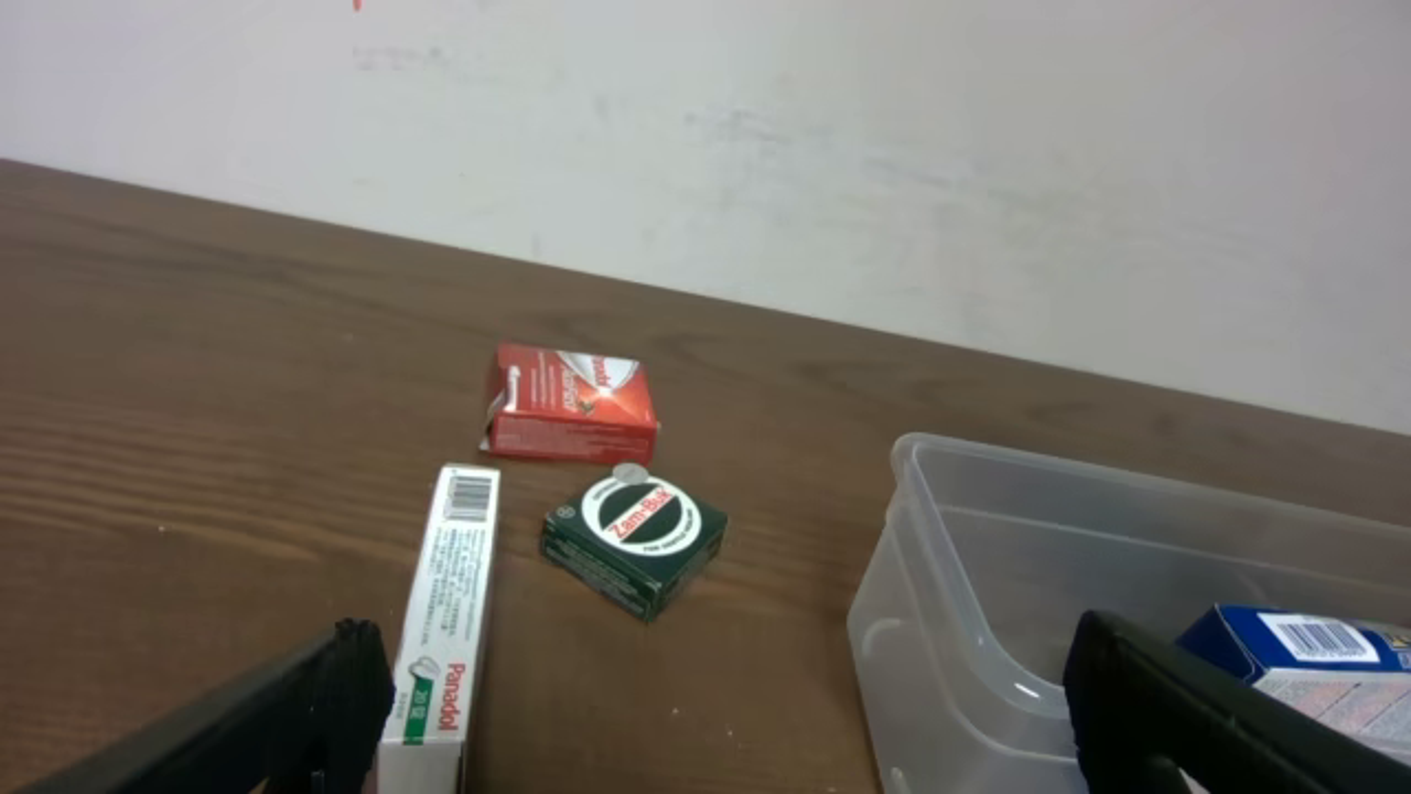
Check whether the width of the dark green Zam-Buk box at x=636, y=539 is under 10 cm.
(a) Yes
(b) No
(a) Yes
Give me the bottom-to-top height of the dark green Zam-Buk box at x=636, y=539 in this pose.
2.7 cm
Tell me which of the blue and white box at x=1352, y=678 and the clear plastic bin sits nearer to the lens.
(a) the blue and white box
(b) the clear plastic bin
(a) the blue and white box
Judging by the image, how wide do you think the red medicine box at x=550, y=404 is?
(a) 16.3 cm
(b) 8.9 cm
(b) 8.9 cm
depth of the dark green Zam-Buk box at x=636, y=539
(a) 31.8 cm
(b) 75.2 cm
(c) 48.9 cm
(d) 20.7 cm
(a) 31.8 cm
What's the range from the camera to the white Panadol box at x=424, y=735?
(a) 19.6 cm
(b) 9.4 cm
(a) 19.6 cm
